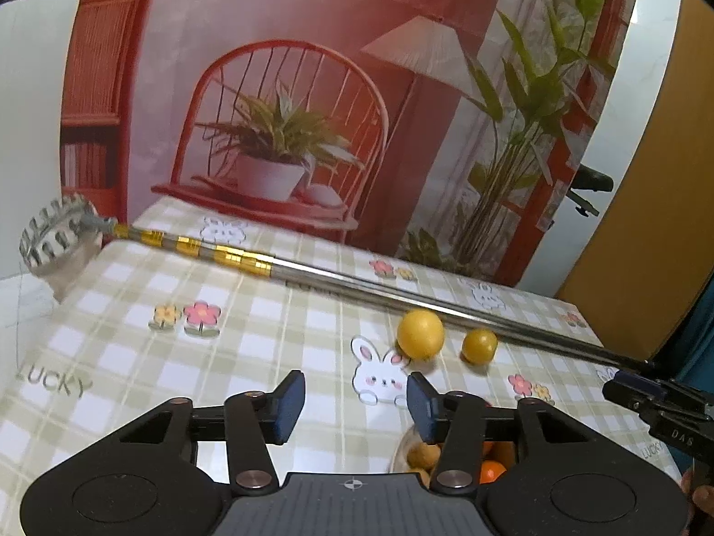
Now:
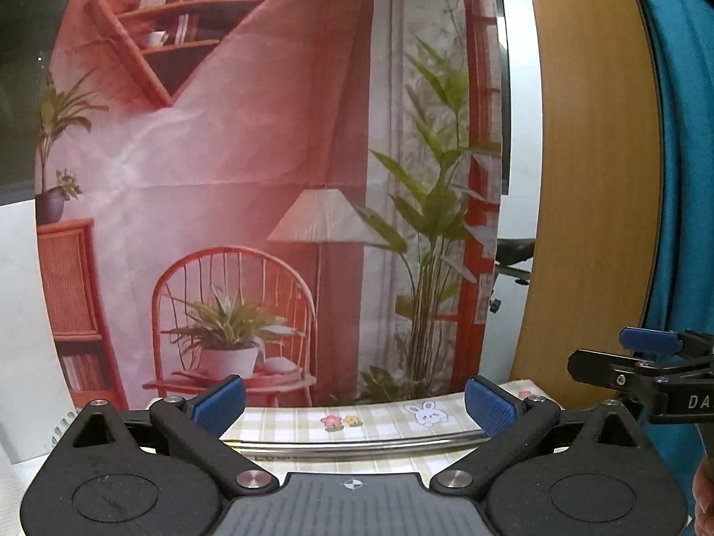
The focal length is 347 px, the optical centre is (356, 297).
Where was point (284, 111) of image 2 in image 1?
out of view
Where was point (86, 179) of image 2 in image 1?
out of view
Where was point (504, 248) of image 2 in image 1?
[581, 170]
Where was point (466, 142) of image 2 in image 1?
[586, 50]
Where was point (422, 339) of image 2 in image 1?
[483, 219]
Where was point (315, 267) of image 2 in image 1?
[402, 97]
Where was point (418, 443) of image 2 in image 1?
[484, 319]
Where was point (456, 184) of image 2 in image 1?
[567, 81]
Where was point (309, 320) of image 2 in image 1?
[375, 152]
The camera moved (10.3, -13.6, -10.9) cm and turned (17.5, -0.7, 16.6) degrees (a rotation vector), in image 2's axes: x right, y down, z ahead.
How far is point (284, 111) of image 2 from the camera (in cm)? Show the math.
In image 1: out of view, so can't triangulate
Depth by eye ≈ 65.7 cm
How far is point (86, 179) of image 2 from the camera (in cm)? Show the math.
In image 1: out of view, so can't triangulate
Depth by eye ≈ 56.7 cm
